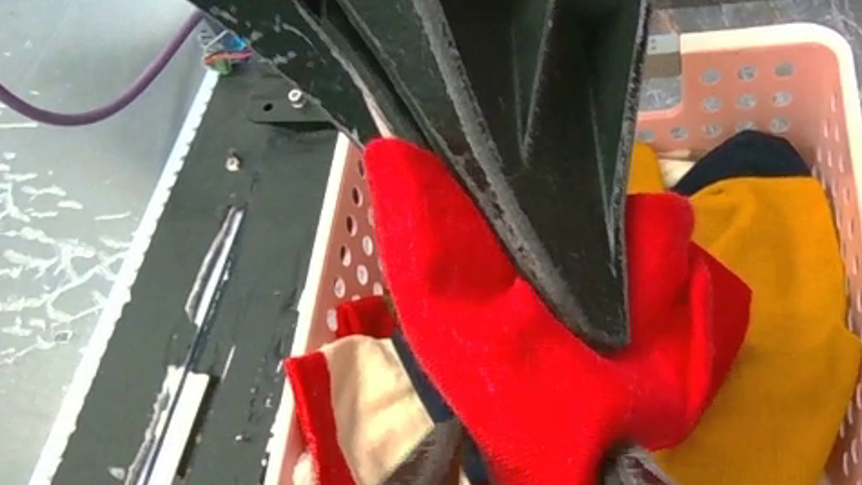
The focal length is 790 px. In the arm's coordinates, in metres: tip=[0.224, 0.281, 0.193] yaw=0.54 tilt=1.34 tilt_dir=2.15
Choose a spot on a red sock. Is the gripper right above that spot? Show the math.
Red sock: at (532, 364)
Spot straight below the gripper: (526, 437)
Gap right in the image ≈ 0.006 m
Gap up in the image ≈ 0.004 m
Image right, in the arm's axes = (cos(yaw), sin(yaw)) = (cos(0.54), sin(0.54)) = (0.858, 0.514)
Image up, in the arm's axes = (-sin(yaw), cos(yaw)) = (-0.514, 0.858)
Move = gap right × image right + gap up × image up = 0.006 × (0.858, 0.514) + 0.004 × (-0.514, 0.858) = (0.003, 0.007) m
New position = tip + move = (0.224, 0.281) + (0.003, 0.007) = (0.227, 0.288) m
Distance to move = √(0.003² + 0.007²) = 0.008 m
Lined up (within 0.02 m)? 0.008 < 0.02, so yes
